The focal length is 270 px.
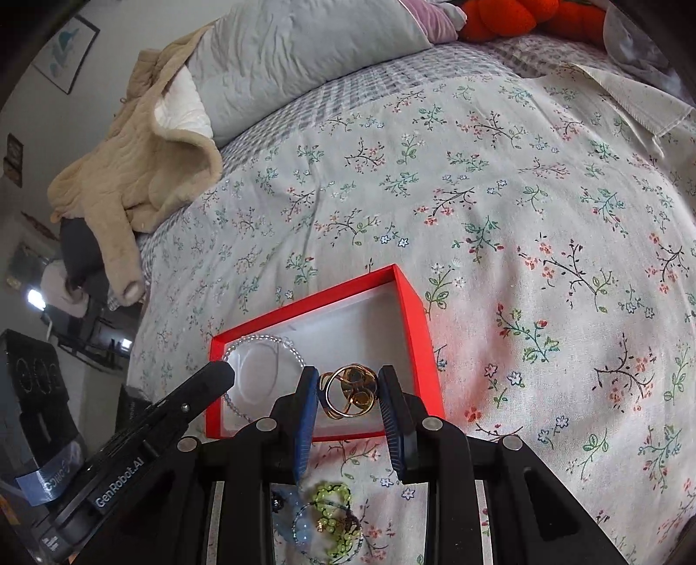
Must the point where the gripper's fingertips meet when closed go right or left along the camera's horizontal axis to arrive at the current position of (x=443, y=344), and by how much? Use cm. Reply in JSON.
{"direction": "right", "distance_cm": 6.4}

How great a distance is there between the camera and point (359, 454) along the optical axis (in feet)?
0.55

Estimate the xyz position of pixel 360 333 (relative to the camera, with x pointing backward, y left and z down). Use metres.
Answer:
(-0.168, -0.007, 0.017)

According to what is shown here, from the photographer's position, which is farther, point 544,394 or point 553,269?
point 553,269

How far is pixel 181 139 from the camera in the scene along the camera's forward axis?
1.304 ft

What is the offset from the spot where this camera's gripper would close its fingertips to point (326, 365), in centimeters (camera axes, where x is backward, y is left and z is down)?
(-4.5, 1.7, 0.2)

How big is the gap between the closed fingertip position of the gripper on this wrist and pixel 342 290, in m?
0.06

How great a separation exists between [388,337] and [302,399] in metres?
0.07

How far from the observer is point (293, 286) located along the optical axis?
0.26 metres

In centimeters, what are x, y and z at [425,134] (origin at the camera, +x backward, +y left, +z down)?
(-26.5, -9.1, -20.6)

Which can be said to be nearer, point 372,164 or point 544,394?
point 544,394

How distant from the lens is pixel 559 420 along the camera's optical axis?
0.12m

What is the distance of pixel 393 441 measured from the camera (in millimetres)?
80

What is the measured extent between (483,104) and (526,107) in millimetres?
56

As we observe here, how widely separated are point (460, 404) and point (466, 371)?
0.072 feet

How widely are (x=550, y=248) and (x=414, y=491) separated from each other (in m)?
0.20

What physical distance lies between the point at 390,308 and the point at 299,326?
72mm

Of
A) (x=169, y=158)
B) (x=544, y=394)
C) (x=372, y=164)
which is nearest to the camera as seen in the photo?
(x=544, y=394)

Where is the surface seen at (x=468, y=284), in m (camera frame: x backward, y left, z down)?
(-0.183, -0.087, -0.016)

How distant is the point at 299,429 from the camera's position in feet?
0.26

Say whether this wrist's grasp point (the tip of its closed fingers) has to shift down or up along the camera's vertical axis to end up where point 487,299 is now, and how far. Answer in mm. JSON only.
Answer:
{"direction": "up", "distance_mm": 41}

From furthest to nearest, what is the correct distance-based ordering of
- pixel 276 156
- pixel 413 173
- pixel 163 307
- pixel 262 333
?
1. pixel 163 307
2. pixel 276 156
3. pixel 413 173
4. pixel 262 333

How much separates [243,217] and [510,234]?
1.277 ft

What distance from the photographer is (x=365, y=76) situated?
406 millimetres

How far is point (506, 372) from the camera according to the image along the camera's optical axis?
14.3 centimetres

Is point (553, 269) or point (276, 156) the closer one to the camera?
point (553, 269)

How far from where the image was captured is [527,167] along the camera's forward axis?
199mm
